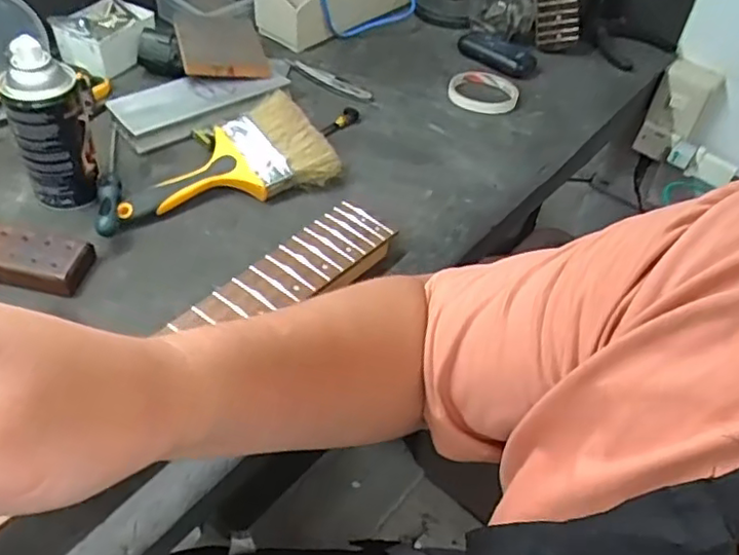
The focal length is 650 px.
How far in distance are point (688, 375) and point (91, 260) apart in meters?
0.499

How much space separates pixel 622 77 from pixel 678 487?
2.398 feet

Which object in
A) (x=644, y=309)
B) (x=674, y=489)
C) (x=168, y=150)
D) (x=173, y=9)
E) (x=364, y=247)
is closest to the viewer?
(x=674, y=489)

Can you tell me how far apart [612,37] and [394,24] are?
1.026ft

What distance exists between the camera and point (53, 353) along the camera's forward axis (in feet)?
0.649

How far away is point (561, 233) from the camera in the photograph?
122.7cm

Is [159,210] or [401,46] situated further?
[401,46]

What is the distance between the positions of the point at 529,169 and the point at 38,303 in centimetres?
51.7

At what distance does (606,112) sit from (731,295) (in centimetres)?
61.7

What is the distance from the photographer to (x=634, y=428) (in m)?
0.271

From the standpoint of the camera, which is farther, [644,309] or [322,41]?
[322,41]

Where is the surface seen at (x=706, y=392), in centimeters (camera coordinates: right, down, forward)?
(13.0, 4.4, 25.2)

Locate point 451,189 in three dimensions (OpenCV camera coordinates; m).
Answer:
(0.088, -0.094, 0.704)

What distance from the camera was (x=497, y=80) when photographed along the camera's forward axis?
2.782 ft

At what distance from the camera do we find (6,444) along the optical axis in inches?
6.95

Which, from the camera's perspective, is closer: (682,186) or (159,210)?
(159,210)

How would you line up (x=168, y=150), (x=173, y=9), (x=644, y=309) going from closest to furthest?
(x=644, y=309), (x=168, y=150), (x=173, y=9)

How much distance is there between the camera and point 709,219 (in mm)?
284

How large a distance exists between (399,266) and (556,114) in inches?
12.70

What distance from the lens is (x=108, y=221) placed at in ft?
1.916

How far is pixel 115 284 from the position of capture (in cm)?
57.9

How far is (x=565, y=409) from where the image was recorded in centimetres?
31.2

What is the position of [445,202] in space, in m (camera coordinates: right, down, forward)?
(0.081, -0.079, 0.697)
